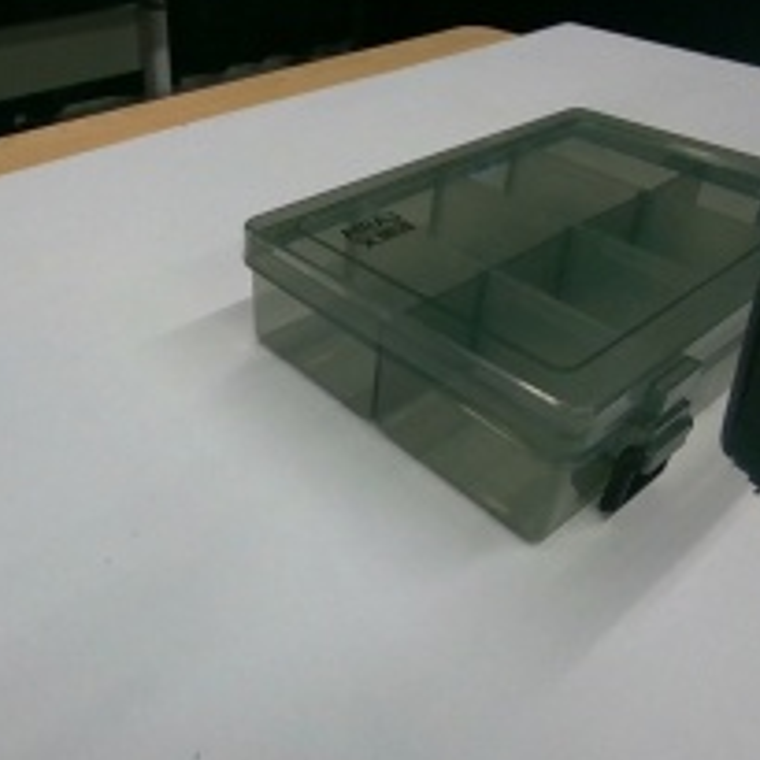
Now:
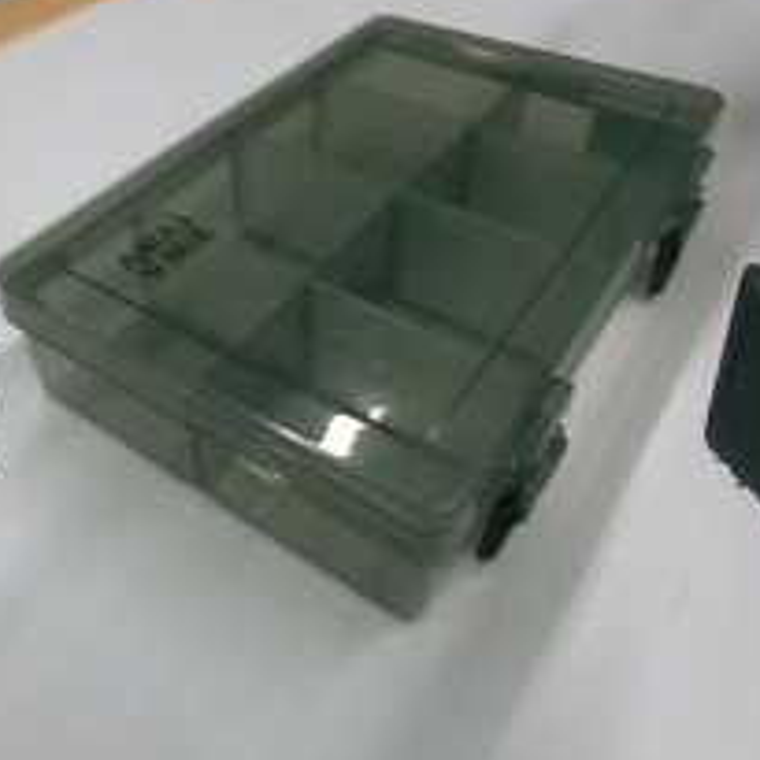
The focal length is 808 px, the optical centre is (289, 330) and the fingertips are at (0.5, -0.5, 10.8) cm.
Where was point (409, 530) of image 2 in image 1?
[547, 430]
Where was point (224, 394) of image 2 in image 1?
[413, 319]
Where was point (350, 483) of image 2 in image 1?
[504, 388]
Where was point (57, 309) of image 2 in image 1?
[292, 252]
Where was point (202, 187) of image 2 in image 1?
[409, 203]
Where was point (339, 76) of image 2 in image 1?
[534, 147]
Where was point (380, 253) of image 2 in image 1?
[552, 267]
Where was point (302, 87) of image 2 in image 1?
[502, 147]
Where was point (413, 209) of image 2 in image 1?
[584, 238]
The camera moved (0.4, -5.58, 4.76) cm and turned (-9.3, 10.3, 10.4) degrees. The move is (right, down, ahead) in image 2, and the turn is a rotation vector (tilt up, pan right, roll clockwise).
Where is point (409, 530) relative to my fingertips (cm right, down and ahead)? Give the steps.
Match in image 1: (547, 430)
Lens distortion: small
Corrected for the turn = (547, 430) rotated by (9.3, -10.3, -10.4) degrees = (395, 264)
Disparity in y = 264 - 530 = -266 px
Pixels from centre = 264 - 330 = -66 px
Depth = (focal length · move down - pixels from centre · move ahead) / disparity = (808 · (-5.58) - (-66) · 4.76) / (-266) = (-4508.64 - (-314.16)) / (-266) = -4194.48 / (-266) = 15.8 cm
Right of the camera = (x - centre x) · depth / focal length = (409 - 289) · 15.8 / 808 = 2.3 cm
Down from the camera = (y - centre y) · depth / focal length = (530 - 330) · 15.8 / 808 = 3.9 cm
Offset = (right, down, depth) - fingertips = (2.3, 3.9, 15.8) - (0.5, -0.5, 10.8) = (1.8, 4.4, 5.0) cm
If I closed now, would that point be between the fingertips? no
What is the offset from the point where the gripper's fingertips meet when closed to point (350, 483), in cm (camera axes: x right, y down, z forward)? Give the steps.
Match in image 1: (504, 388)
Lens distortion: small
Corrected for the turn = (504, 388) rotated by (9.3, -10.3, -10.4) degrees = (350, 231)
Disparity in y = 231 - 483 = -252 px
Pixels from centre = 231 - 330 = -99 px
Depth = (focal length · move down - pixels from centre · move ahead) / disparity = (808 · (-5.58) - (-99) · 4.76) / (-252) = (-4508.64 - (-471.24)) / (-252) = -4037.4 / (-252) = 16.0 cm
Right of the camera = (x - centre x) · depth / focal length = (350 - 289) · 16.0 / 808 = 1.2 cm
Down from the camera = (y - centre y) · depth / focal length = (483 - 330) · 16.0 / 808 = 3.0 cm
Offset = (right, down, depth) - fingertips = (1.2, 3.0, 16.0) - (0.5, -0.5, 10.8) = (0.7, 3.5, 5.2) cm
If I closed now, would that point be between the fingertips? no
